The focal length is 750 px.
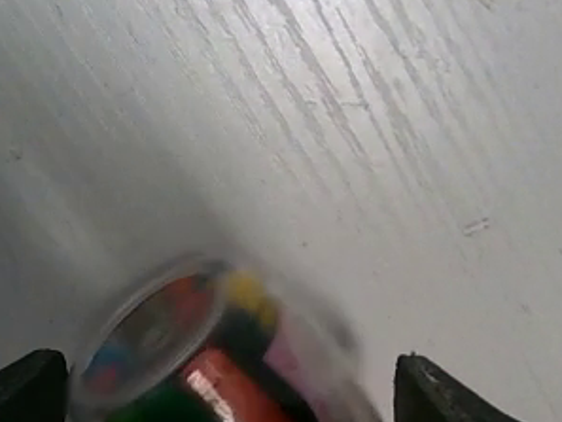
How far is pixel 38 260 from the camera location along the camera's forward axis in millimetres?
148

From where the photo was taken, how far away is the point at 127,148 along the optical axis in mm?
146

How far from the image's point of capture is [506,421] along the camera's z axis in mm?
104

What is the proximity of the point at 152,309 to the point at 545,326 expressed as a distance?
3.81 inches

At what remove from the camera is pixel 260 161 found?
15.3 centimetres

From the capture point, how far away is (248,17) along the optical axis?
0.477ft

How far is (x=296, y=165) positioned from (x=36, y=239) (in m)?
0.054

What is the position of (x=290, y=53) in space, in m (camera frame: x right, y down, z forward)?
(0.002, -0.030, 0.149)

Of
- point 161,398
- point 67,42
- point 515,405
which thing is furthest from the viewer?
point 515,405

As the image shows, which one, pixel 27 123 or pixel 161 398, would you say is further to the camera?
pixel 27 123

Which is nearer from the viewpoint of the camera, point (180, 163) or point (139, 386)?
point (139, 386)

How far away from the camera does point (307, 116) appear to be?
15.3cm

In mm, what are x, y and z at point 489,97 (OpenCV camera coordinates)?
(44, -24, 161)

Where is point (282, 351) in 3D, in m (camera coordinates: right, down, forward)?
(0.000, 0.024, 0.127)

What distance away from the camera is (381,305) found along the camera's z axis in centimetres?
16.8

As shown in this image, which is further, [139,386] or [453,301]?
[453,301]

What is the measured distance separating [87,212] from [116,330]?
0.95 inches

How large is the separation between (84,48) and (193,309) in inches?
2.07

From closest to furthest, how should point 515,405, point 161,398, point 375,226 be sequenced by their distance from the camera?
1. point 161,398
2. point 375,226
3. point 515,405

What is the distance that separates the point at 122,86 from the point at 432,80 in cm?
6.3

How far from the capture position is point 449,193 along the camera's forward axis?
0.165m

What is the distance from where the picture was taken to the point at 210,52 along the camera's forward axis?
0.477ft

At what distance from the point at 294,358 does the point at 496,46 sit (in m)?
0.079
